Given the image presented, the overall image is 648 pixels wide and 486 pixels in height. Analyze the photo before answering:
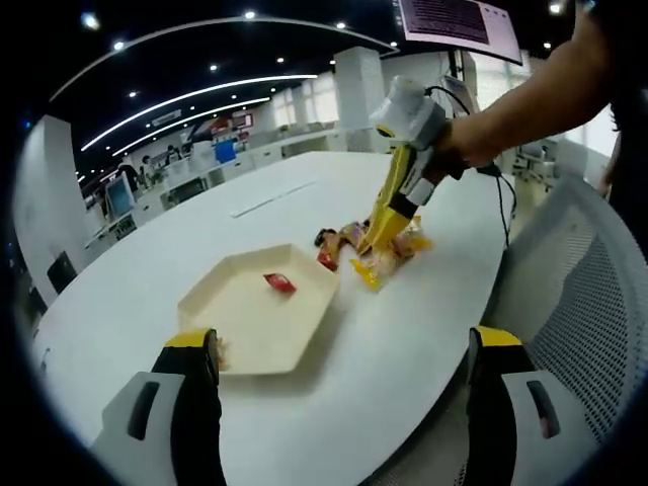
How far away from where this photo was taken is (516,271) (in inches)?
8.86

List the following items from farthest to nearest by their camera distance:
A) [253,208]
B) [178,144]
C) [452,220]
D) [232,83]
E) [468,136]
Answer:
1. [178,144]
2. [232,83]
3. [253,208]
4. [452,220]
5. [468,136]

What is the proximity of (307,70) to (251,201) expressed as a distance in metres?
5.88

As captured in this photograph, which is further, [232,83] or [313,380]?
[232,83]

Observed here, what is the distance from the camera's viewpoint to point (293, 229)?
42.6cm

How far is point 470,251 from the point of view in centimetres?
28.7

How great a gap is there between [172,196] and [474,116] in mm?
3465

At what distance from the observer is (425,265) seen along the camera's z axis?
0.919ft

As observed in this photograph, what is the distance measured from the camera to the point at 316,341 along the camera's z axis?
0.20 meters

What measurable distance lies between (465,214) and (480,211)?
0.151 ft

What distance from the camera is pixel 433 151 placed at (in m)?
0.21

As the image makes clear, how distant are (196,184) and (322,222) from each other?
3.21m

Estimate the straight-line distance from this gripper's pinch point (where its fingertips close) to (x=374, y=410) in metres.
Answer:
0.10

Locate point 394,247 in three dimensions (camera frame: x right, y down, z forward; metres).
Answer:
(0.080, 0.010, 0.303)

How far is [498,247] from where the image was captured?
0.922 feet

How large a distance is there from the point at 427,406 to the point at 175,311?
35.9 centimetres

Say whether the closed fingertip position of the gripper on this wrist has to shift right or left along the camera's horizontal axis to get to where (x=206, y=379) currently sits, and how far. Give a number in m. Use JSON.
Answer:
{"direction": "left", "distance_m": 0.053}

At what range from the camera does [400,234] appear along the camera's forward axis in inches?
12.60

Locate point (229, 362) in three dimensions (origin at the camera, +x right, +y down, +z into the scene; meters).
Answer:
(-0.117, 0.130, 0.178)

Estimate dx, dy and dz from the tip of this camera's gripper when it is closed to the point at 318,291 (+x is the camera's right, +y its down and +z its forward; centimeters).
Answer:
(-2.3, 1.2, 13.5)

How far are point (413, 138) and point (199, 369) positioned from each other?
259mm

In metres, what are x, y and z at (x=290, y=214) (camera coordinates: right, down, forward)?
(-0.115, -0.062, 0.494)

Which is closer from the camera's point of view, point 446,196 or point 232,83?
point 446,196

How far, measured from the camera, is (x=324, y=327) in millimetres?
220

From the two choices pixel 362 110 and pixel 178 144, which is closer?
pixel 362 110

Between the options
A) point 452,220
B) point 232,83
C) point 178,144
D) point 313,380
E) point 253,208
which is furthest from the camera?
point 178,144

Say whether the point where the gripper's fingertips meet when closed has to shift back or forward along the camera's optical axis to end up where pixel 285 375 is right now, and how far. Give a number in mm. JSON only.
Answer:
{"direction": "forward", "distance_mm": 48}
